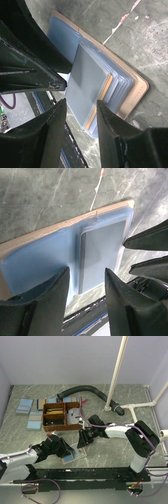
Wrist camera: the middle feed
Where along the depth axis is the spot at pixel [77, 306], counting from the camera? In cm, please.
22.0 centimeters
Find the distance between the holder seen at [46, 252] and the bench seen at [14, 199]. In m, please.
0.043 meters
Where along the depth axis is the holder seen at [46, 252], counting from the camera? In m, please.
0.116 meters
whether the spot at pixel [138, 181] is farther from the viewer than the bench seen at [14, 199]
yes
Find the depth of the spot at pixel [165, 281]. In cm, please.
15.6 centimeters
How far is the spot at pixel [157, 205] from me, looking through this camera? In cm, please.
24.3 centimeters
